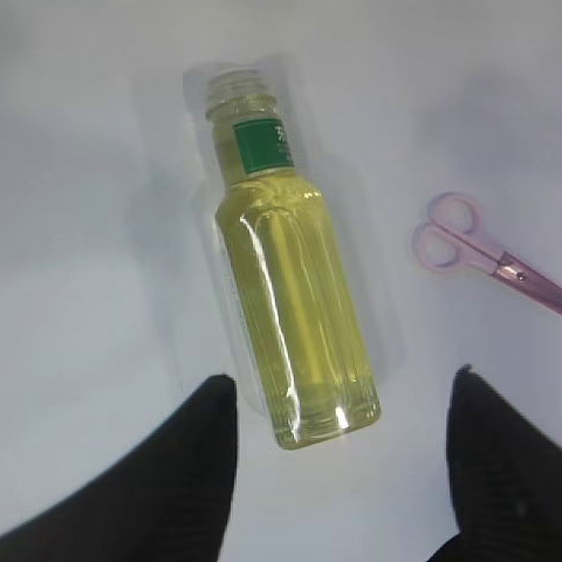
- Measure the bottle for me, longest side.
- About 20.5 centimeters.
- Does the bottle surpass 2.6 centimeters in width? (Y/N)
- Y.
- How far back from the lens is the bottle?
- About 30.2 centimeters.
- At what distance from the camera does the pink scissors appear?
- About 37.2 centimeters.
